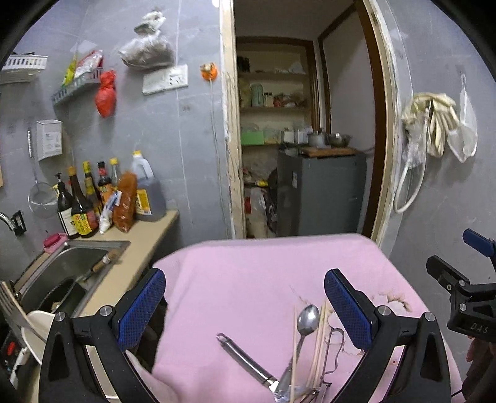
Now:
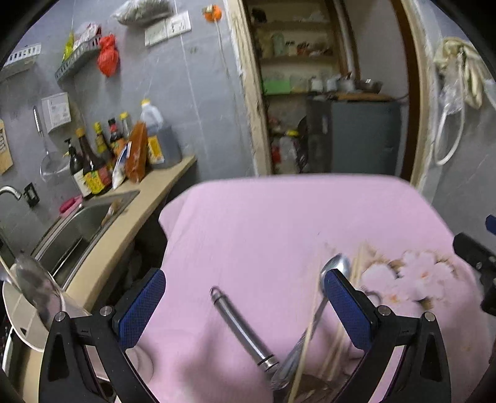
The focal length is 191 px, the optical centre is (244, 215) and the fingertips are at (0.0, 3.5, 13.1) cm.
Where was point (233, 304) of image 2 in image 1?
[237, 345]
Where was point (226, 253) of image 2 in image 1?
[225, 307]
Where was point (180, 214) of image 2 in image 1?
[181, 271]
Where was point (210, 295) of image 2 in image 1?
[217, 340]
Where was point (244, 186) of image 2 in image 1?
[235, 249]
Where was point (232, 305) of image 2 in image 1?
[237, 346]
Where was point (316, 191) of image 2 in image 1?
[291, 254]
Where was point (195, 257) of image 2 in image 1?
[199, 311]
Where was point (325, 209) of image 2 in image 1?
[298, 269]
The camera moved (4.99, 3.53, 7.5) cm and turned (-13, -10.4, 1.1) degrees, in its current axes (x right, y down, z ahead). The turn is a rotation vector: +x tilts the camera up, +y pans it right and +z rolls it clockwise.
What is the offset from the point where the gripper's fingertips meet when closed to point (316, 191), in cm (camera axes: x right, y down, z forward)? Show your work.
Same point in image 1: (291, 254)
Lens distortion: too large to triangulate
Estimated depth ~ 32.2 cm
Right of the camera ~ 12.8 cm
Down from the camera ~ -4.4 cm
From the fingertips = (right, down, depth) - fingertips = (12.8, -4.4, 32.2) - (0.0, 3.5, 13.1) = (12.8, -7.9, 19.1) cm
Would the fingertips close on that exact spot? no
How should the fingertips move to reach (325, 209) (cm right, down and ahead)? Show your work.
Same point in image 1: (298, 269)
Lens distortion: too large to triangulate
Estimated depth ~ 29.3 cm
Right of the camera ~ 13.2 cm
Down from the camera ~ -1.0 cm
From the fingertips = (right, down, depth) - fingertips = (13.2, -1.0, 29.3) - (0.0, 3.5, 13.1) = (13.2, -4.5, 16.2) cm
Would the fingertips close on that exact spot? no
